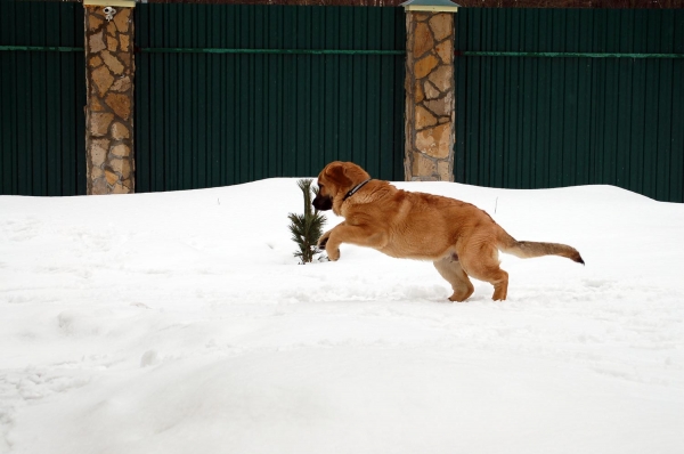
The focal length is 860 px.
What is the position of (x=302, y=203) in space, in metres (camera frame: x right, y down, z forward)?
(-0.51, -0.30, 11.00)

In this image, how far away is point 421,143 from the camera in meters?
12.1

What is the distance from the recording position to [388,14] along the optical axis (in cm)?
1224

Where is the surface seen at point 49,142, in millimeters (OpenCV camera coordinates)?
(-4187, -1216, 12250)

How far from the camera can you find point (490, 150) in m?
12.7

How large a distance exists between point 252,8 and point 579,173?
5415 mm

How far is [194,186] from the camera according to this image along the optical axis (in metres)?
12.5

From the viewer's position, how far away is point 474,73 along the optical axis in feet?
41.1

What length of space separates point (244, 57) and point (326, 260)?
15.1ft

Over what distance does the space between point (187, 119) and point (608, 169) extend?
629cm

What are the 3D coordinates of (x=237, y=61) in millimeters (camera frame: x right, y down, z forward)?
(-1497, -2381, 12281)

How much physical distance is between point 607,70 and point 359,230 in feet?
26.6

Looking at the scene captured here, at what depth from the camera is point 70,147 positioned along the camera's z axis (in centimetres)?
1227

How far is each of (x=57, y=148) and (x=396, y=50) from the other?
506 cm

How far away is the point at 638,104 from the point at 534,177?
1894mm

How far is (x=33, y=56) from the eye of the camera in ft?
39.7

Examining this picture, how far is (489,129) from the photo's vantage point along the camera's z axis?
41.5ft

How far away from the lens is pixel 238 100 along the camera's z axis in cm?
1236
